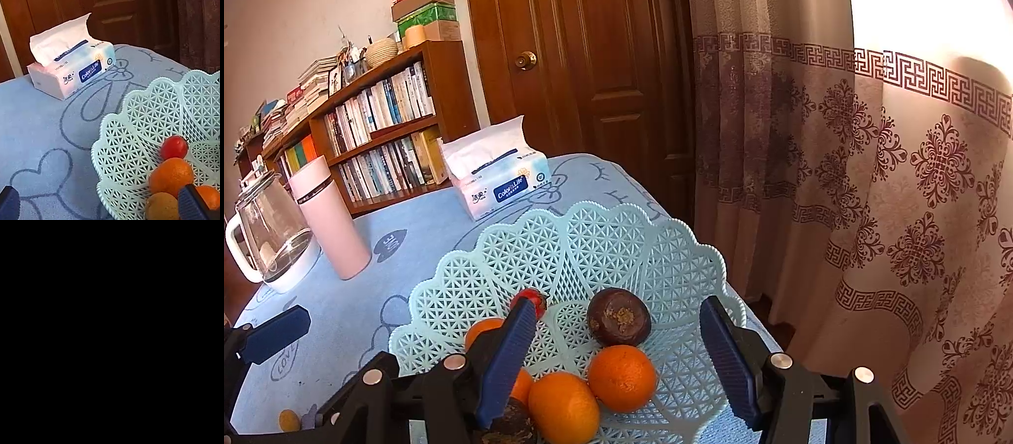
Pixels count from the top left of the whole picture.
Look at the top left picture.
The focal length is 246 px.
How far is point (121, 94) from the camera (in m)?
0.351
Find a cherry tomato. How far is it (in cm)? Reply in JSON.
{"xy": [174, 147], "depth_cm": 22.4}
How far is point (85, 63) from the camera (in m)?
0.381
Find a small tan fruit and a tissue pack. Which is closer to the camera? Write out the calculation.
Small tan fruit: at (162, 210), depth: about 16.4 cm
Tissue pack: at (71, 70), depth: about 36.6 cm
Comparison: 16.4 < 36.6
Closer to the camera: small tan fruit
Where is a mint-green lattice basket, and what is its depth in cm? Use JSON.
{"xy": [181, 95], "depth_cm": 26.3}
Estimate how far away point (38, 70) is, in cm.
38.4
